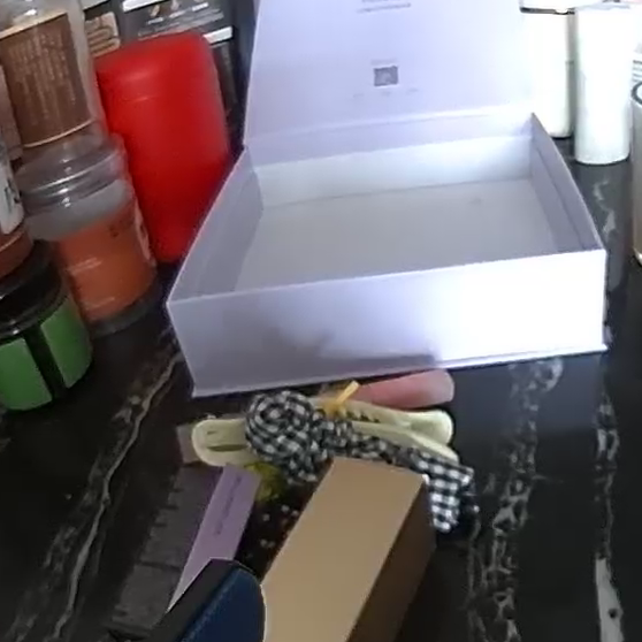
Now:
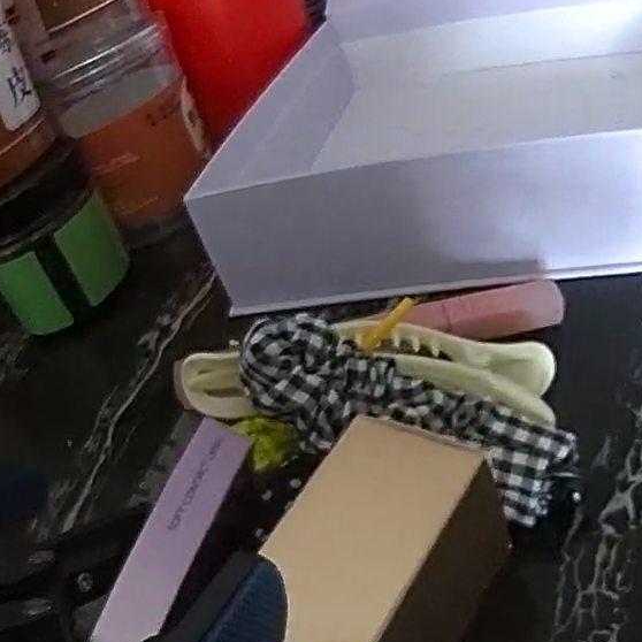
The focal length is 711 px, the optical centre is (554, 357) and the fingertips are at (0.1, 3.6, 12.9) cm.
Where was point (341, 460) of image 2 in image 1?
[328, 487]
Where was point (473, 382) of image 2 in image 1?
[402, 436]
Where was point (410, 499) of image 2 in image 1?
[379, 506]
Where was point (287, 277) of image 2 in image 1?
[242, 367]
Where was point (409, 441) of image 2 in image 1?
[375, 471]
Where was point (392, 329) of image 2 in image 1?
[342, 403]
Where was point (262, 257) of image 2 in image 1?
[224, 351]
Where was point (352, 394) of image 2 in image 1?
[326, 445]
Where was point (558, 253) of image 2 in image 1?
[447, 349]
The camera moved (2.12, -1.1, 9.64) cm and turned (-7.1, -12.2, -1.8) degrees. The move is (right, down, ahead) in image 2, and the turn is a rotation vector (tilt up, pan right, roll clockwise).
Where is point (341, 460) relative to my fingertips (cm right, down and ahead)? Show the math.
Same point in image 1: (328, 487)
Lens distortion: small
With the camera's turn undone = (328, 487) rotated by (7.1, 12.2, 1.8) degrees = (486, 389)
Shift in x = 486 − 341 = 145 px
Pixels from centre = 486 − 554 = -68 px
Depth = (focal length × move right − pixels from centre × move ahead) ÷ shift = (711 × 2.12 − (-68) × 9.64) ÷ 145 = (1507.32 − (-655.52)) ÷ 145 = 2162.84 ÷ 145 = 14.9 cm
Right of the camera ≈ -4.7 cm
Down from the camera ≈ 2.3 cm
Offset = (right, down, depth) − fingertips = (-4.7, 2.3, 14.9) − (0.1, 3.6, 12.9) = (-4.8, -1.3, 2.0) cm
If I closed now, would that point be between the fingertips? no
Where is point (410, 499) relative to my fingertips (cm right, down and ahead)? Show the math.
Same point in image 1: (379, 506)
Lens distortion: small
With the camera's turn undone = (379, 506) rotated by (7.1, 12.2, 1.8) degrees = (533, 410)
Shift in x = 533 − 410 = 123 px
Pixels from centre = 533 − 554 = -21 px
Depth = (focal length × move right − pixels from centre × move ahead) ÷ shift = (711 × 2.12 − (-21) × 9.64) ÷ 123 = (1507.32 − (-202.44)) ÷ 123 = 1709.76 ÷ 123 = 13.9 cm
Right of the camera ≈ -2.9 cm
Down from the camera ≈ 2.9 cm
Offset = (right, down, depth) − fingertips = (-2.9, 2.9, 13.9) − (0.1, 3.6, 12.9) = (-3.0, -0.7, 1.0) cm
If I closed now, would that point be between the fingertips? maybe
